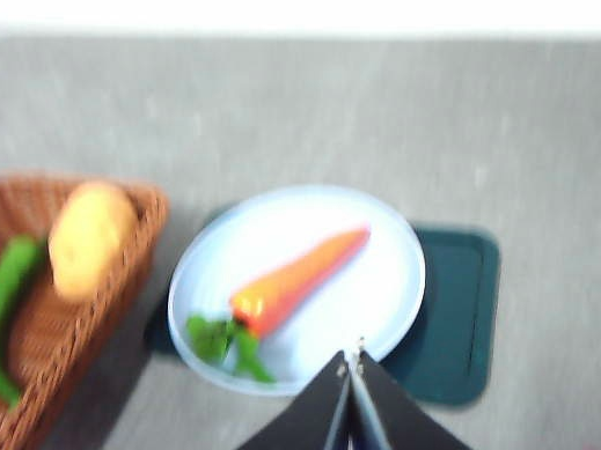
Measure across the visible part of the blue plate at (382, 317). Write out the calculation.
Physical span ≈ 20.3 cm
Edges: (172, 337), (417, 237)
Span in pixels = sqrt((417 - 172)^2 + (337 - 237)^2) = 265 px
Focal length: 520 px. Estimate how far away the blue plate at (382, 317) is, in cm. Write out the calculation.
Depth = focal length * physical span / span in pixels = 520 * 20.3 / 265 = 39.8 cm
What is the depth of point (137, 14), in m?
0.815
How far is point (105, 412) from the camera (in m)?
0.386
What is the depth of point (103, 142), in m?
0.631
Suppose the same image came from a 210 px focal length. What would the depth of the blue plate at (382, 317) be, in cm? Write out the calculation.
Depth = focal length * physical span / span in pixels = 210 * 20.3 / 265 = 16.1 cm
